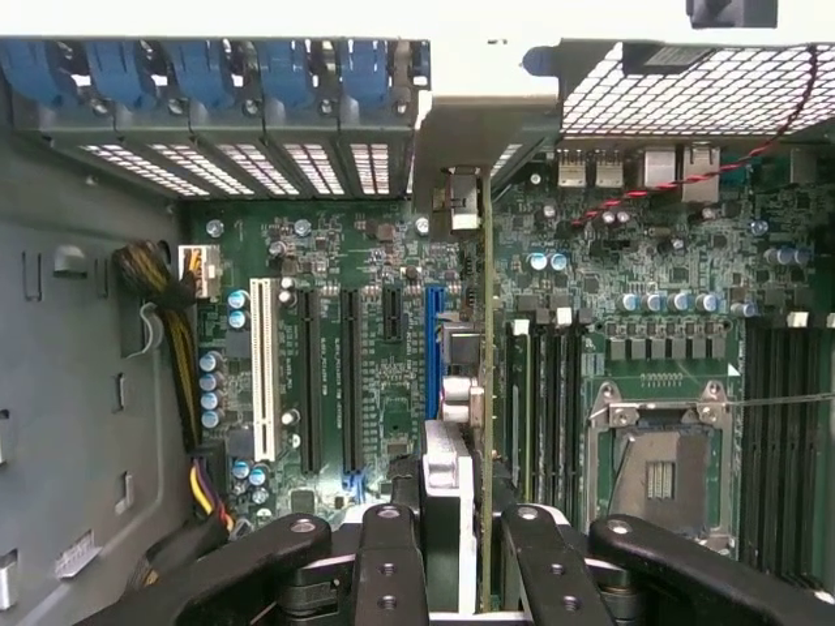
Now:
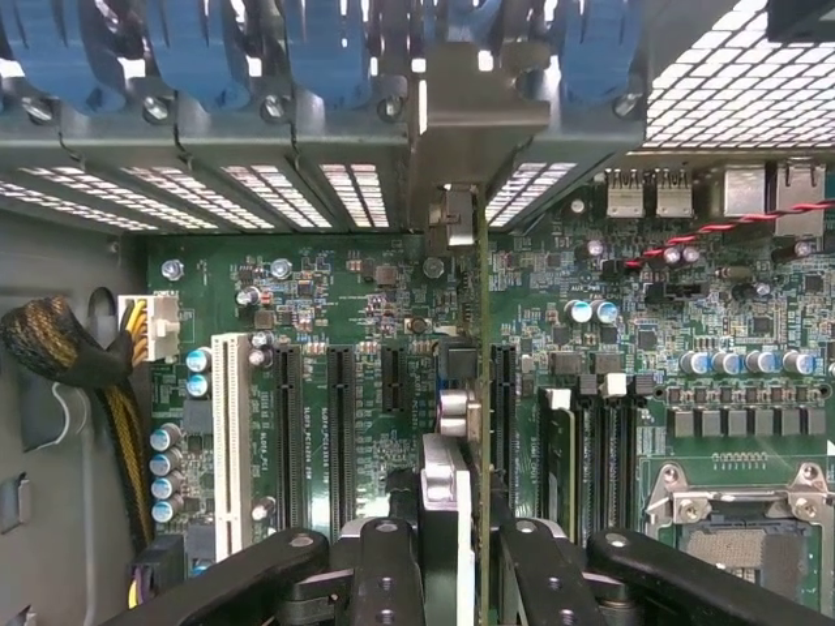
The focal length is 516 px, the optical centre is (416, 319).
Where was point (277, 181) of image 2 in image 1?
[317, 155]
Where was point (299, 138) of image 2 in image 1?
[342, 127]
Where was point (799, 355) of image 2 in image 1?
[705, 296]
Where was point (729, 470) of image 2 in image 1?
[653, 387]
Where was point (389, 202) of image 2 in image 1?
[392, 173]
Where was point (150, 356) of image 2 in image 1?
[204, 293]
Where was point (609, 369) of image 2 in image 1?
[560, 306]
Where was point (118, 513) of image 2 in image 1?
[175, 419]
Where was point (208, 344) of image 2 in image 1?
[245, 287]
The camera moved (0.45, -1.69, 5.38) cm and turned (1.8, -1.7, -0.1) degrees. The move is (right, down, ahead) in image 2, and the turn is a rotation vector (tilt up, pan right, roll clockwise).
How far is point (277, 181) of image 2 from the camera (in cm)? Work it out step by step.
In image 1: (317, 155)
Lens distortion: small
Without the rotation = (317, 155) rotated by (-1.8, 1.7, 0.1) degrees = (334, 173)
Shift in x = 334 - 277 = 57 px
Pixels from centre = 334 - 416 = -82 px
Depth = (focal length · move right - pixels from centre · move ahead) / shift = (516 · 0.45 - (-82) · 5.38) / 57 = (232.2 - (-441.16)) / 57 = 673.36 / 57 = 11.8 cm
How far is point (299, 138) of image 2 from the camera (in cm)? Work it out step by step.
In image 1: (342, 127)
Lens distortion: small
Without the rotation = (342, 127) rotated by (-1.8, 1.7, 0.1) degrees = (359, 146)
Shift in x = 359 - 299 = 60 px
Pixels from centre = 359 - 416 = -57 px
Depth = (focal length · move right - pixels from centre · move ahead) / shift = (516 · 0.45 - (-57) · 5.38) / 60 = (232.2 - (-306.66)) / 60 = 538.86 / 60 = 9.0 cm
